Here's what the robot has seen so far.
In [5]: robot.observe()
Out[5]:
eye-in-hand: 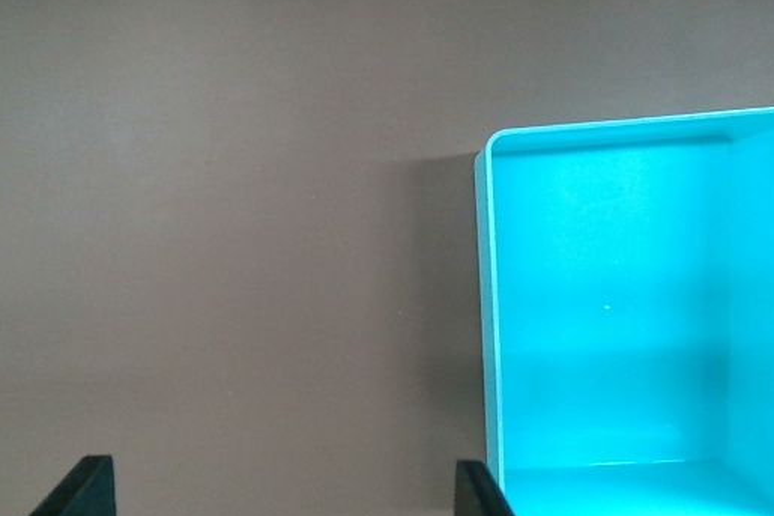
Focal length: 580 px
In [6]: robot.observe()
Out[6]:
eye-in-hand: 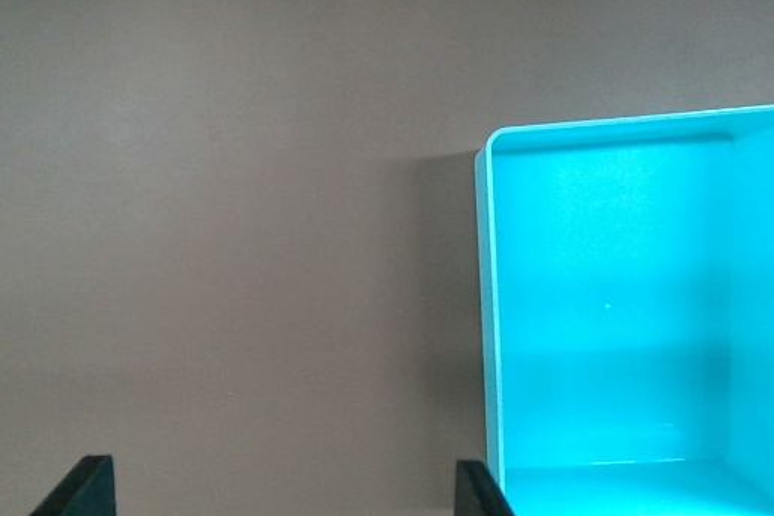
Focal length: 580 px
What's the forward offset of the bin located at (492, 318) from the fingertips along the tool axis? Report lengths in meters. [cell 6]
0.285m
